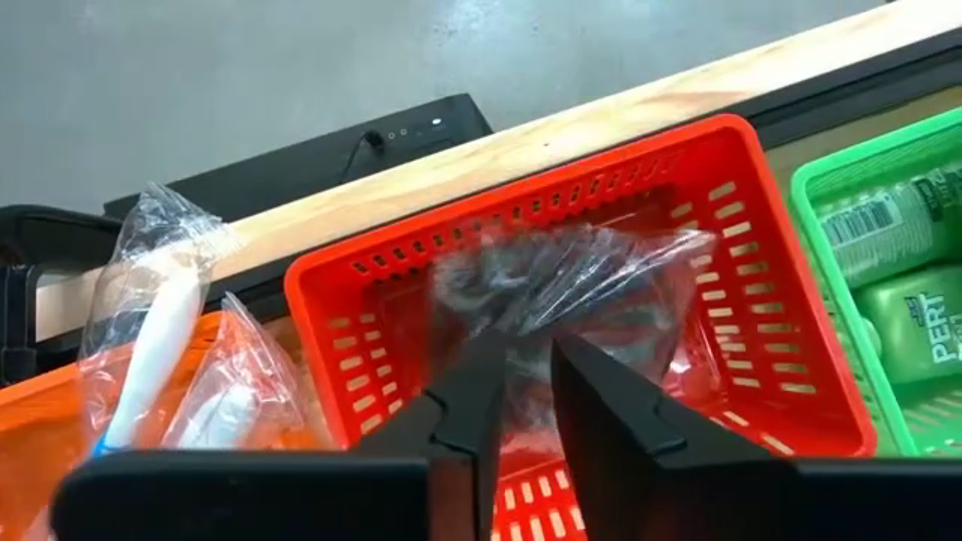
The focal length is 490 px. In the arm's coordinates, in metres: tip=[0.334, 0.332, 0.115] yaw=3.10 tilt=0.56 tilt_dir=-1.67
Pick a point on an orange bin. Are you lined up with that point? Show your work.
Orange bin: pixel (762, 376)
Going straight down, the gripper lands at: (506, 367)
Gap right in the image ≈ 0.090 m
Gap up in the image ≈ -0.003 m
Image right, in the arm's axes = (cos(yaw), sin(yaw)) = (cos(3.10), sin(3.10)) = (-0.999, 0.042)
Image up, in the arm's axes = (-sin(yaw), cos(yaw)) = (-0.042, -0.999)
Move = gap right × image right + gap up × image up = 0.090 × (-0.999, 0.042) + (-0.003) × (-0.042, -0.999) = (-0.090, 0.007) m
Goal = tip + move = (0.334, 0.332) + (-0.090, 0.007) = (0.244, 0.339) m
Distance to move = √((-0.090)² + 0.007²) = 0.090 m
Lined up (within 0.02 m)? 0.090 ≥ 0.02, so no
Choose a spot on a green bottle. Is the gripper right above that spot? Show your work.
Green bottle: pixel (910, 307)
Going straight down, the gripper lands at: (506, 367)
Gap right in the image ≈ 0.146 m
Gap up in the image ≈ 0.021 m
Image right, in the arm's axes = (cos(yaw), sin(yaw)) = (cos(3.10), sin(3.10)) = (-0.999, 0.042)
Image up, in the arm's axes = (-sin(yaw), cos(yaw)) = (-0.042, -0.999)
Move = gap right × image right + gap up × image up = 0.146 × (-0.999, 0.042) + 0.021 × (-0.042, -0.999) = (-0.147, -0.015) m
Goal = tip + move = (0.334, 0.332) + (-0.147, -0.015) = (0.187, 0.317) m
Distance to move = √((-0.147)² + (-0.015)²) = 0.148 m
Lined up (within 0.02 m)? 0.148 ≥ 0.02, so no
